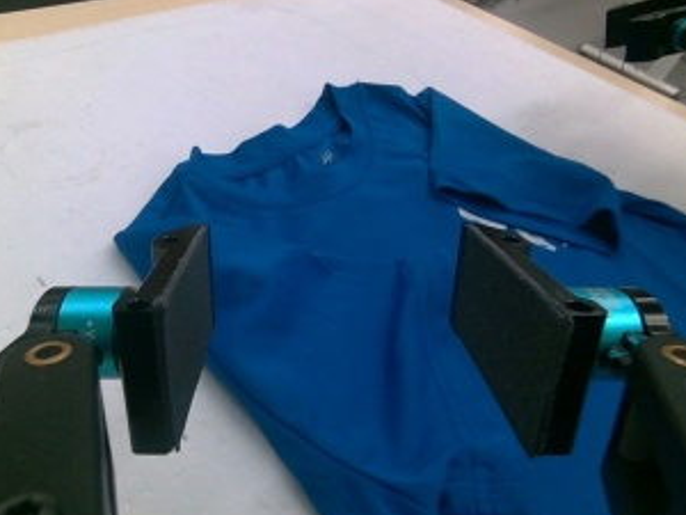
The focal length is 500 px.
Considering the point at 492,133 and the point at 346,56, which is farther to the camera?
the point at 346,56

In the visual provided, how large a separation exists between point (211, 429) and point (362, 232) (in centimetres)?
12.8

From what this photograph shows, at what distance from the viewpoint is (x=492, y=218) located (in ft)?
0.970

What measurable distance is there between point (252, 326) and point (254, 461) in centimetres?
5.0

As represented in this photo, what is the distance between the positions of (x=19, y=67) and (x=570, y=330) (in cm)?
33.8

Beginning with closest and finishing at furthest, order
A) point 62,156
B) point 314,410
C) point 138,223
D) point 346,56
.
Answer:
point 314,410 → point 138,223 → point 62,156 → point 346,56

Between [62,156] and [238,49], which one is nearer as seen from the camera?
[62,156]

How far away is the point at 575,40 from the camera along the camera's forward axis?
2.787m

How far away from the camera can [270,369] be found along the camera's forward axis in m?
0.184

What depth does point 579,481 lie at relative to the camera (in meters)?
0.196

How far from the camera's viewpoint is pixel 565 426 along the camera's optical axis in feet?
0.268

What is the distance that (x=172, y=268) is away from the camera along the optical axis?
84 mm

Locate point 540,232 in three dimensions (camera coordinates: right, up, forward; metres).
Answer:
(0.112, 0.014, 0.298)

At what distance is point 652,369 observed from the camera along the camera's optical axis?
7.1 cm

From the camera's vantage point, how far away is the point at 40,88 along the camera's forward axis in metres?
0.277

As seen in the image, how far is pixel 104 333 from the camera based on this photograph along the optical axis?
0.075m

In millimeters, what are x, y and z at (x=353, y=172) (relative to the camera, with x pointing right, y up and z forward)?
(5, 49, 290)

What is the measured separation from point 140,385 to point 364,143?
0.258 metres

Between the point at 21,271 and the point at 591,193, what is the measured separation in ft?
1.026

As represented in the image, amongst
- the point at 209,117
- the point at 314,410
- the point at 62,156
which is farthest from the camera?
the point at 209,117

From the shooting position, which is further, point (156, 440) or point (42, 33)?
point (42, 33)

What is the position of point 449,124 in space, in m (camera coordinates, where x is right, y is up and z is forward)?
(0.072, 0.091, 0.350)

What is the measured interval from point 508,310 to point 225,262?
0.438 ft
